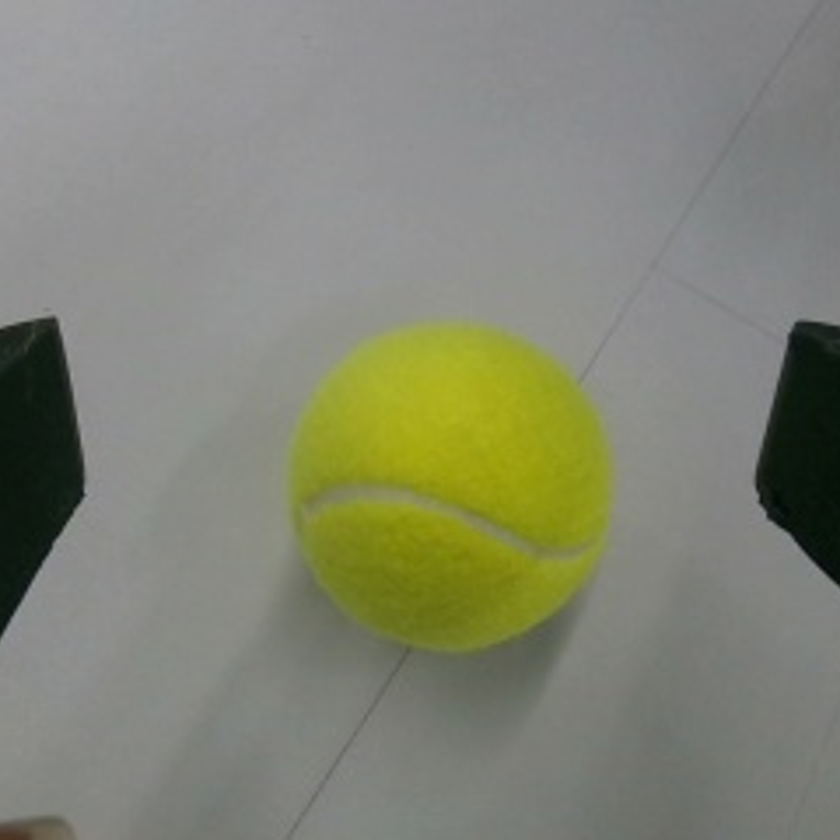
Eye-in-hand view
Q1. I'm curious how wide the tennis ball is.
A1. around 6.0 cm

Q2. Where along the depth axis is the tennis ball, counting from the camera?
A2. around 12.8 cm

